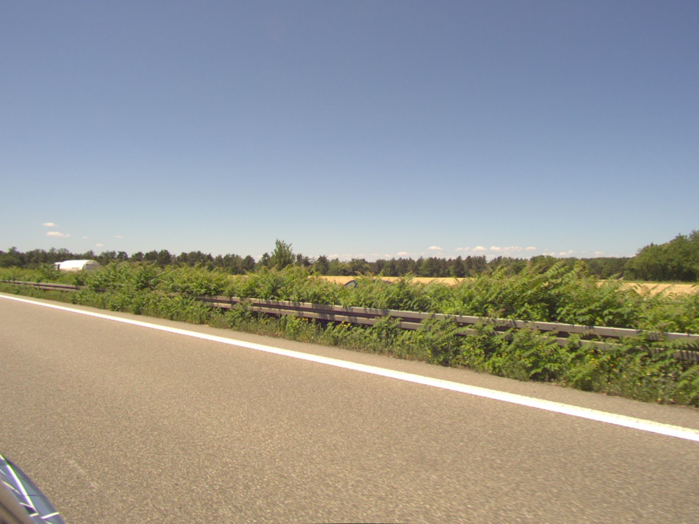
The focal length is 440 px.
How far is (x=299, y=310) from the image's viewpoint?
9.49 meters

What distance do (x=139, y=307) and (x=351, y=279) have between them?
7746 mm

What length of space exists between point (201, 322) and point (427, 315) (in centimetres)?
686

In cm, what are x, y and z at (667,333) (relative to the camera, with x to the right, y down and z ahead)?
(366, 80, 492)

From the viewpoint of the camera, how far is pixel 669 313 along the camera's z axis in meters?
5.20

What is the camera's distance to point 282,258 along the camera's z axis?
47.6 m

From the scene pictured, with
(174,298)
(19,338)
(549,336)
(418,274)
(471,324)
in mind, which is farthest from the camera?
(174,298)

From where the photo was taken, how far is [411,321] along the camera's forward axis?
758 centimetres

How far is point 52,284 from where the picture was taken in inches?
938

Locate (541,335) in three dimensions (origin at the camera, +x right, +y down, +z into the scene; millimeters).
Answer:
(2557, 950, 5730)

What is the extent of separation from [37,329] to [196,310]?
3.65 meters

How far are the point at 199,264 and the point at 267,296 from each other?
499cm

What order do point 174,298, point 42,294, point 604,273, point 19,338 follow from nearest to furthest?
point 604,273
point 19,338
point 174,298
point 42,294

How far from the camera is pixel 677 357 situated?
4779mm

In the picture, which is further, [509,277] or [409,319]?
[409,319]

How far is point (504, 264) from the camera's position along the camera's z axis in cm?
724

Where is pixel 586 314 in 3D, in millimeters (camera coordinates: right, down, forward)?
(3159, 676, 5728)

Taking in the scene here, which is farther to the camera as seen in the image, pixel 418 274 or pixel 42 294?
pixel 42 294

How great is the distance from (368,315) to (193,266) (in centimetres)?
890

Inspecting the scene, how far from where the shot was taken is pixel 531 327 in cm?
597

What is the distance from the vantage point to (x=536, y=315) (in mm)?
6063

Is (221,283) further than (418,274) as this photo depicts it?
Yes

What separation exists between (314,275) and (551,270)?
7087 millimetres
